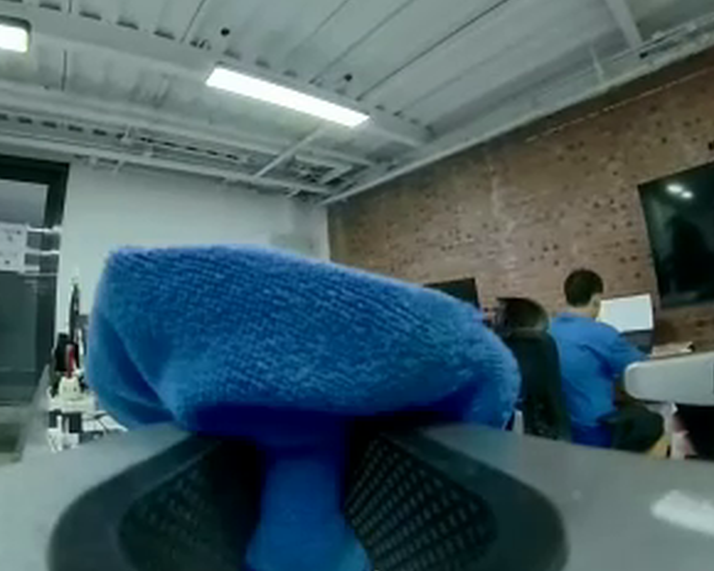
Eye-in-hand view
* **further back: the spot at (414, 119) or the spot at (572, 38):** the spot at (414, 119)
* **the spot at (441, 52) z-depth:** 2.3 meters
* **farther one between the spot at (611, 242) and the spot at (508, 190):** the spot at (508, 190)
* **less depth (the spot at (599, 47) vs the spot at (200, 38)):** the spot at (200, 38)
